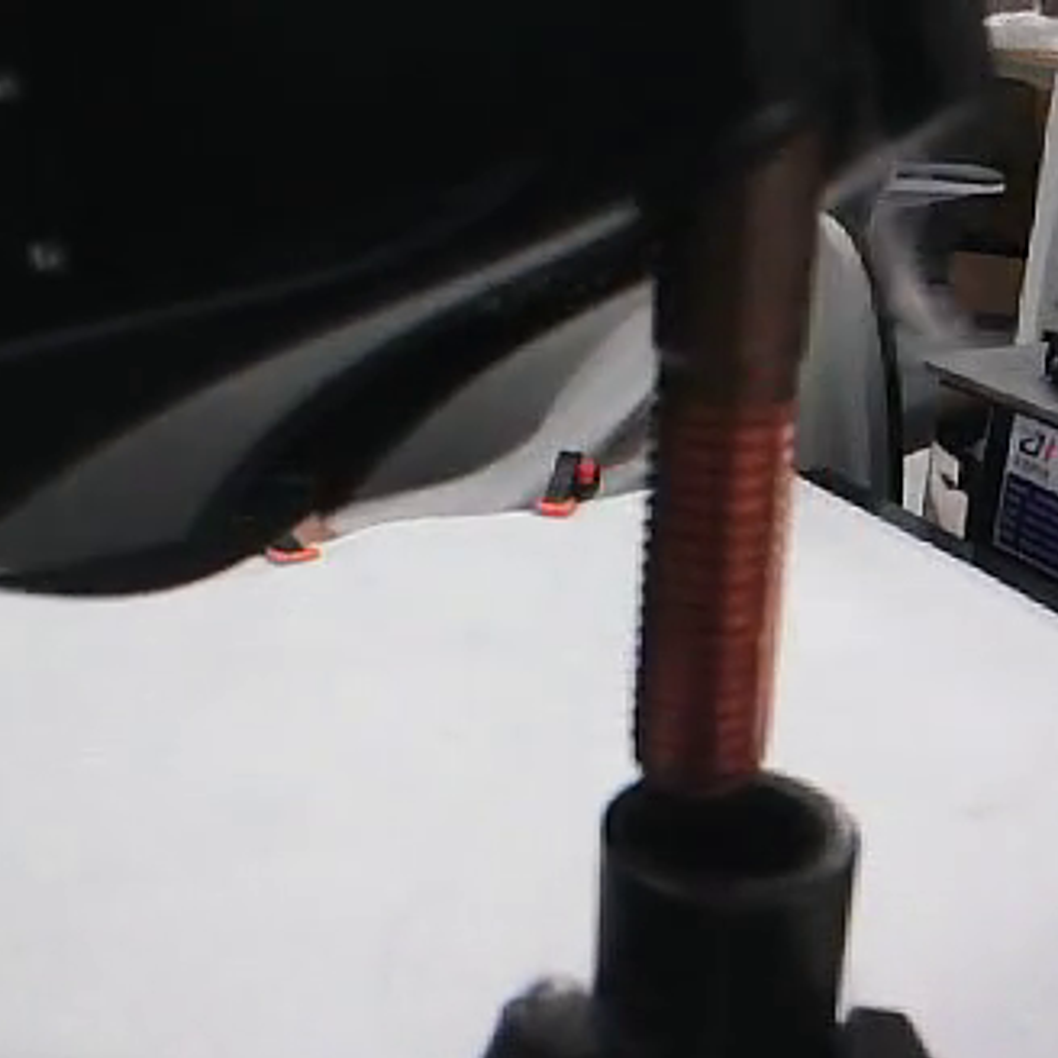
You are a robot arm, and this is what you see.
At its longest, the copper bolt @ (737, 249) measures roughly 4.0 cm.
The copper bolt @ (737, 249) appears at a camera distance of 9.1 cm.
